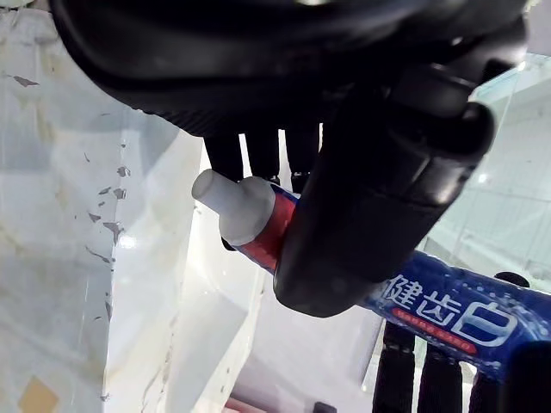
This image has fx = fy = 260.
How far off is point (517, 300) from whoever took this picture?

0.085 metres

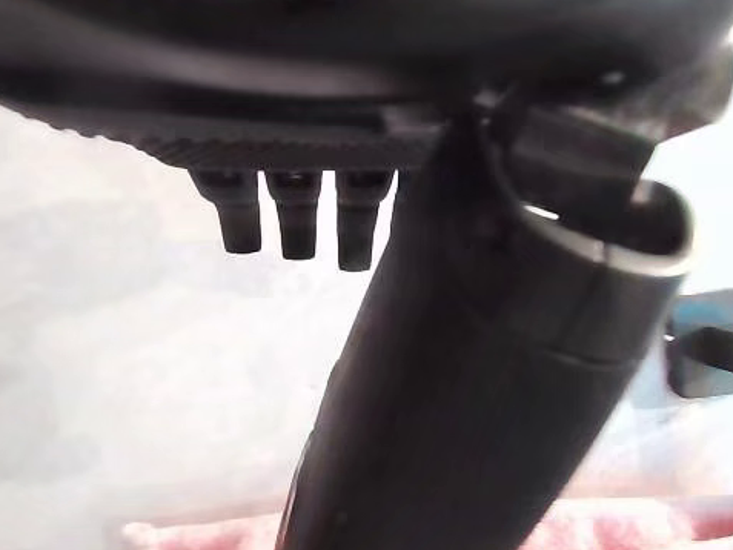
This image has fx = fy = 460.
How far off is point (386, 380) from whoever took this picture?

0.066 metres

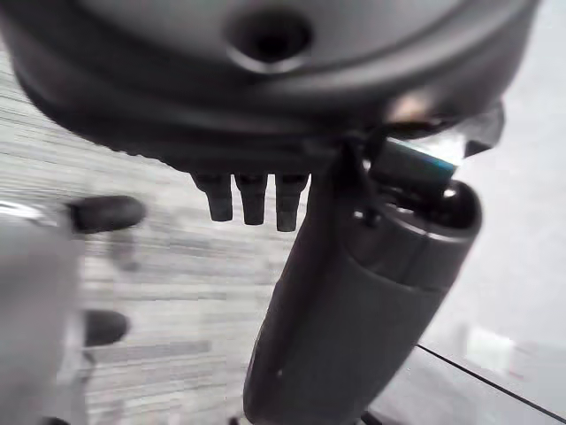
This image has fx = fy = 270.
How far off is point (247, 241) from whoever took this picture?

0.713 metres

